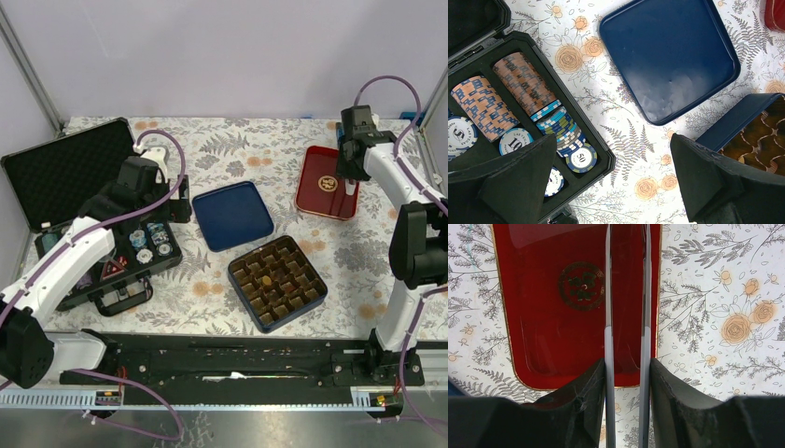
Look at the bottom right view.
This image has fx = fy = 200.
<question>The red tray @ x=549, y=344 sideways from the fingers: how far? Reply in plain English.</question>
<answer>96 mm left, approximately.</answer>
<question>would 30 mm of forward travel leave the gripper short of the red tray @ x=549, y=344</question>
<answer>yes</answer>
